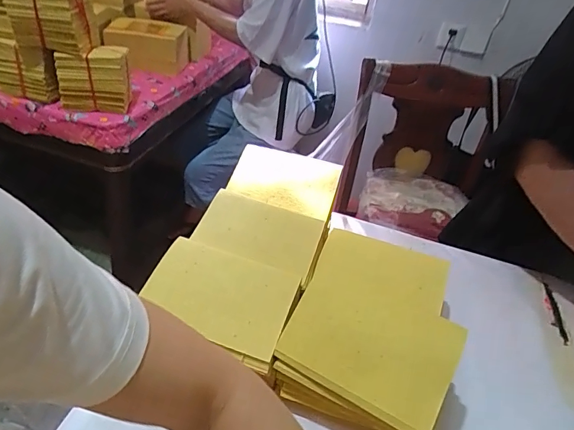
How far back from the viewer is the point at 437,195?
132.3 centimetres

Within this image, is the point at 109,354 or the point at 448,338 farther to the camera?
the point at 448,338

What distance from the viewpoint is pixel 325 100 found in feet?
5.437

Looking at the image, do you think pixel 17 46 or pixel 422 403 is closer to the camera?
pixel 422 403

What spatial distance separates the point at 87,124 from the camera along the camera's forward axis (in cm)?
111.1

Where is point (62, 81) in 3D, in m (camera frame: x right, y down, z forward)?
(-0.586, -0.348, 1.091)

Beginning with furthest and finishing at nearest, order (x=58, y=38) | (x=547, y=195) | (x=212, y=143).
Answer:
(x=212, y=143), (x=58, y=38), (x=547, y=195)

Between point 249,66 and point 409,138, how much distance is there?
0.776 metres

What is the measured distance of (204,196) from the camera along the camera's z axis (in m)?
1.636

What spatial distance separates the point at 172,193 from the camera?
165.1 cm

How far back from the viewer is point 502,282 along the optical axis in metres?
0.718

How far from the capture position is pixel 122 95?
3.783 ft

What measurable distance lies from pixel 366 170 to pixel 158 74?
763 millimetres

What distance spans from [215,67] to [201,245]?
1.282m

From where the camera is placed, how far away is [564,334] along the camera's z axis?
63.8 centimetres

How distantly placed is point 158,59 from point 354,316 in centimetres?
125.8

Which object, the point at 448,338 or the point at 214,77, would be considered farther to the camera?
the point at 214,77

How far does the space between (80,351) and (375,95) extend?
1220 mm

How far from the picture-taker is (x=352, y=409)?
424 mm

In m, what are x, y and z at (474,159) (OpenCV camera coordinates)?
(0.604, -0.181, 1.432)

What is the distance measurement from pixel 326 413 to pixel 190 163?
130.0 centimetres

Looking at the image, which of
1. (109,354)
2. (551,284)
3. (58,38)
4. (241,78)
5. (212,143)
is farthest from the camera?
(241,78)

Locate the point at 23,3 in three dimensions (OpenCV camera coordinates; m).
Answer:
(-0.637, -0.513, 1.007)
